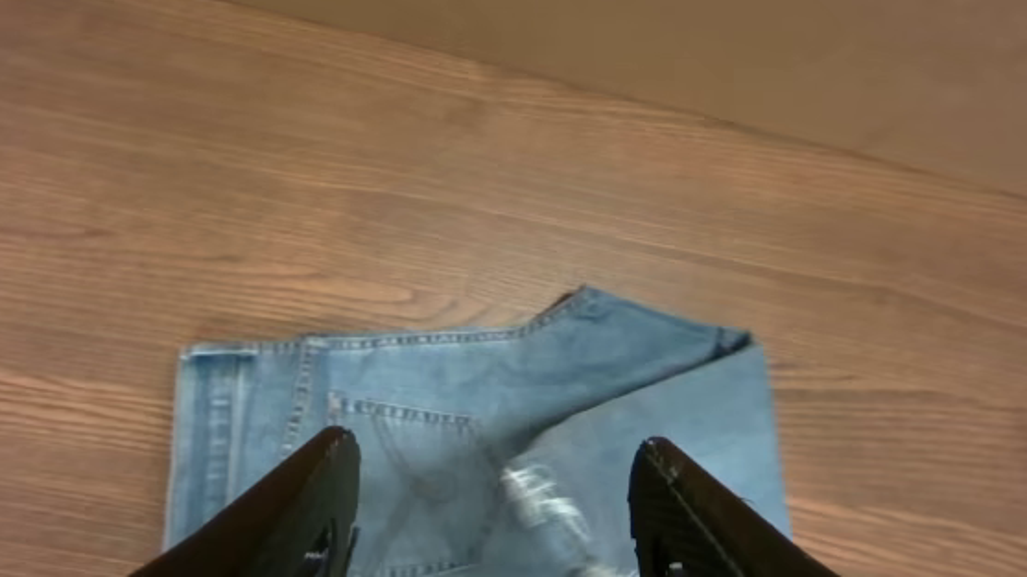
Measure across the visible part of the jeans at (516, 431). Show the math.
Actual span ≈ 50.4 cm
Edges: (175, 435), (776, 429)
Span in pixels = √((776 − 175)² + (435 − 429)²) = 601 px
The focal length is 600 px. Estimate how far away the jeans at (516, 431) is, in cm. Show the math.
Distance = focal length × actual span / span in pixels = 600 × 50.4 / 601 = 50.3 cm
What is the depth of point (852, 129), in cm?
64.0
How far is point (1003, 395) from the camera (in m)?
0.612
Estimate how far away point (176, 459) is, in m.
0.432
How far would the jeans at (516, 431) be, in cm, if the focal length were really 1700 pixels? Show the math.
Distance = focal length × actual span / span in pixels = 1700 × 50.4 / 601 = 142.6 cm
